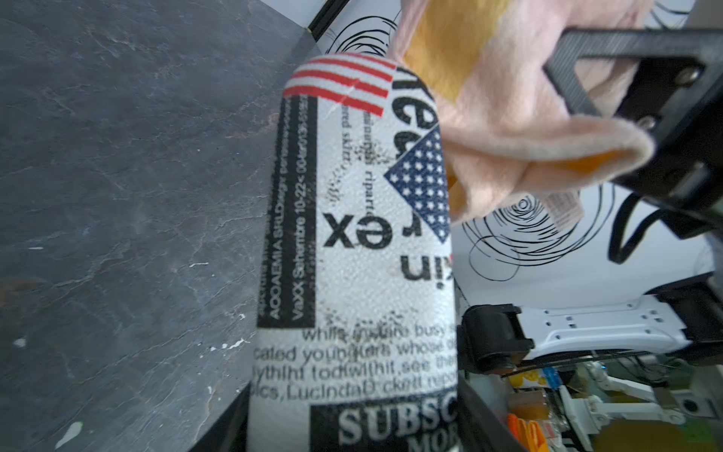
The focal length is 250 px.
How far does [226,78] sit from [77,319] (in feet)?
1.051

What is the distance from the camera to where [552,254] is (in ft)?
2.056

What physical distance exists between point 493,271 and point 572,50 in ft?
2.195

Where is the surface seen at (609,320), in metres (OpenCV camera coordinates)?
(0.367, 0.126, 0.369)

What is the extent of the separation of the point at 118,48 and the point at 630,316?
0.713 m

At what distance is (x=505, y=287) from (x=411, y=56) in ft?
2.412

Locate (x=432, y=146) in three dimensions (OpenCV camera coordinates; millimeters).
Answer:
(25, -26, 87)

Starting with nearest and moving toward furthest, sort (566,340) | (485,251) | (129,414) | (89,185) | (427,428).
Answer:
(427,428) → (129,414) → (89,185) → (566,340) → (485,251)

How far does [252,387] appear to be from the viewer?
66 millimetres

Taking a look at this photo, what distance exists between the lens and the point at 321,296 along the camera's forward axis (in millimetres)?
69

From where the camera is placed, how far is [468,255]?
2.328ft

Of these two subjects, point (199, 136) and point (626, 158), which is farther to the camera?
point (199, 136)

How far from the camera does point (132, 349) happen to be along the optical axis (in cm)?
17.1

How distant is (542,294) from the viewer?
0.666 meters

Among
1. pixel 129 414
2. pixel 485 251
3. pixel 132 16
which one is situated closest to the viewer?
pixel 129 414

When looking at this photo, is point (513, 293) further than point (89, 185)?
Yes

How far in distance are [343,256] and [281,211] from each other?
23mm

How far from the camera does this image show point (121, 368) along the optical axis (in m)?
0.164

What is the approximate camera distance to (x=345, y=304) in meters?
0.069

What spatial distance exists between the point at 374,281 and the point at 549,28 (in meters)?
0.127

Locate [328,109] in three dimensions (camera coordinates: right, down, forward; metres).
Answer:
(-0.010, -0.037, 0.084)

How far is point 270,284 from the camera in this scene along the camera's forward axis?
0.070 meters

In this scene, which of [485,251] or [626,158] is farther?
[485,251]
